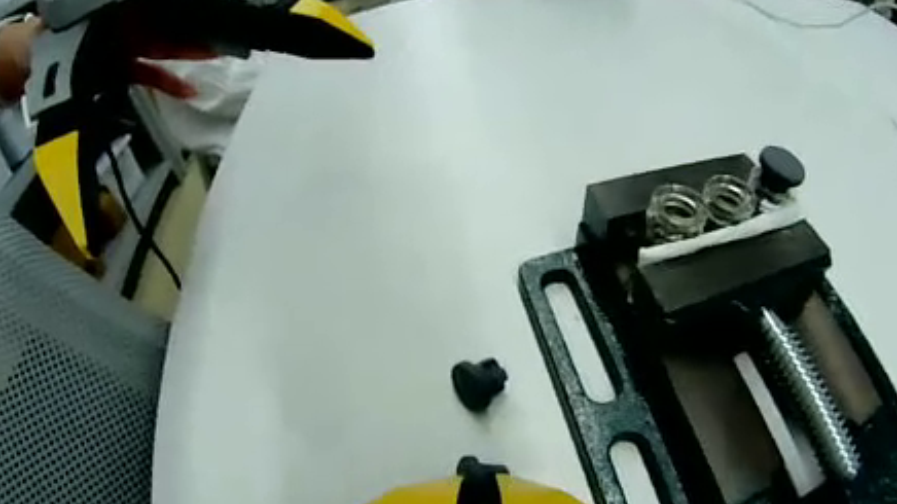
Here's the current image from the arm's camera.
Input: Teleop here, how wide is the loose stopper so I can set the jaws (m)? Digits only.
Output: 0.019
